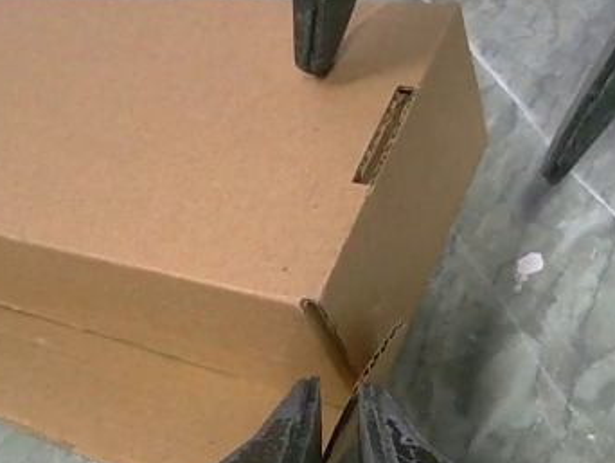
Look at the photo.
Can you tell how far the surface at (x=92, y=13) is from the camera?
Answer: 0.23 metres
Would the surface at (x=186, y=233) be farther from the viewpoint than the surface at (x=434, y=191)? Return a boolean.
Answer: false
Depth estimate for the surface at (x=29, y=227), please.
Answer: 0.18 metres
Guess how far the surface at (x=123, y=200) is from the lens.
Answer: 0.18 metres
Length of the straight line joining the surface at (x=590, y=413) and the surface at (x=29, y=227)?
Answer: 0.14 metres
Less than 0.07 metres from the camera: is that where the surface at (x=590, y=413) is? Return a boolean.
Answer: false
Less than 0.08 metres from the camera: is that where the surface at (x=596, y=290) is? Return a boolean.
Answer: false
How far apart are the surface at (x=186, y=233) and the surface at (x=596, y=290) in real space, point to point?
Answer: 0.11 metres
